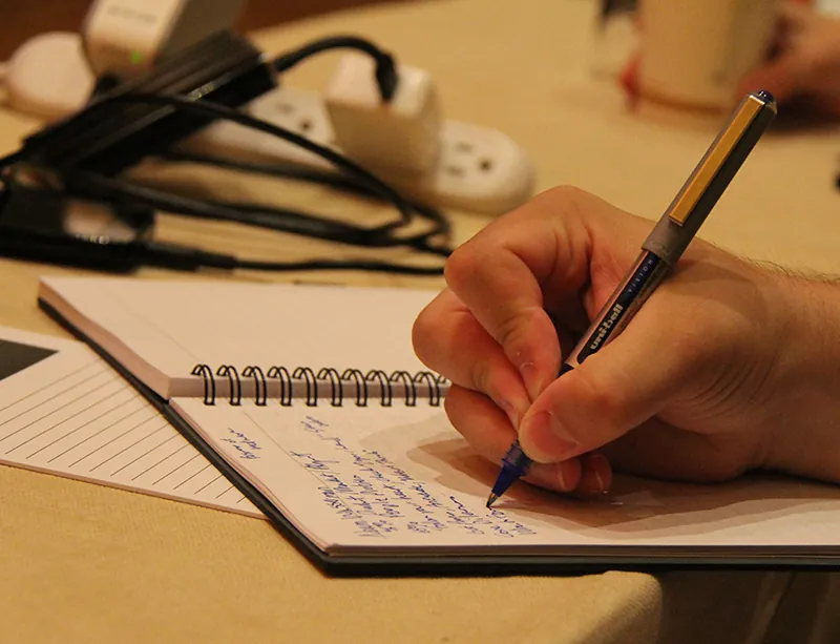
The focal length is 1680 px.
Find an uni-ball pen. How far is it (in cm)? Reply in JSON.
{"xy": [664, 248], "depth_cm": 47.1}
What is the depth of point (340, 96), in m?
0.701
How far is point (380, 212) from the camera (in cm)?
70.4
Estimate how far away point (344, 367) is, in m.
0.537
